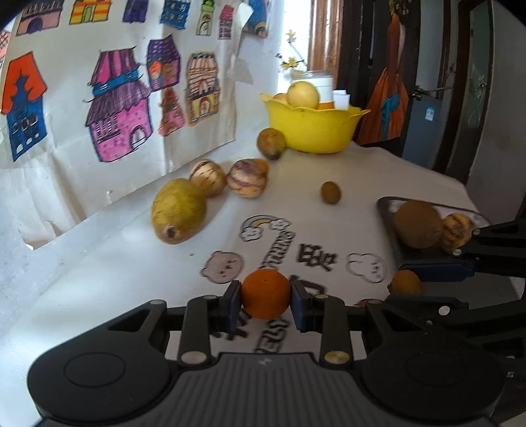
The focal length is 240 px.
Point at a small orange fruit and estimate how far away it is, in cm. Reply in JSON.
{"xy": [265, 292], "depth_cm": 13.8}
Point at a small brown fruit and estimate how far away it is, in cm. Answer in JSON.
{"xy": [330, 192], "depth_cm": 29.5}
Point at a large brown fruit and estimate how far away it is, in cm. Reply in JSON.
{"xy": [418, 223], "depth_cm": 21.5}
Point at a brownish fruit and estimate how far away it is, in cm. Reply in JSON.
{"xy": [271, 143], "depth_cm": 38.8}
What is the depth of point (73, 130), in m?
0.146
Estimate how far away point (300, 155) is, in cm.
43.4
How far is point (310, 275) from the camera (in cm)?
20.3
